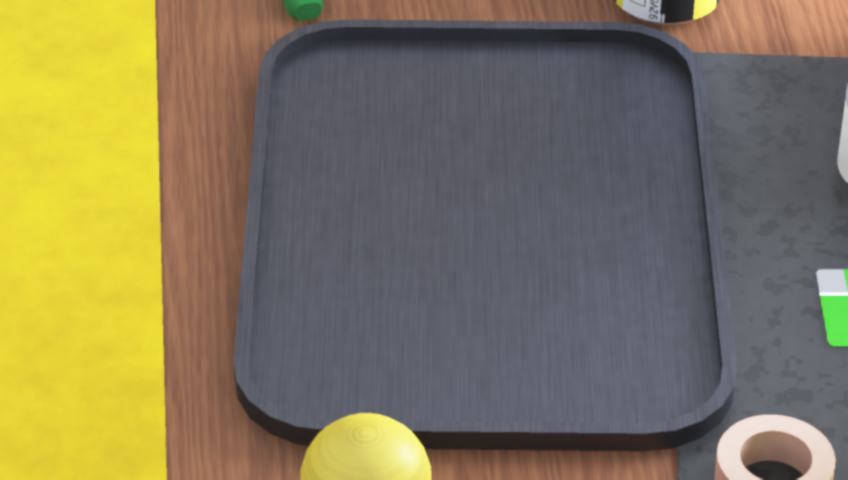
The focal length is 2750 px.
Euclidean the tray @ (485, 237)–point (306, 81): 0.5 ft
the tray @ (485, 237) distance to camera: 4.4 ft
true distance point (194, 224) to point (566, 429): 0.8 ft
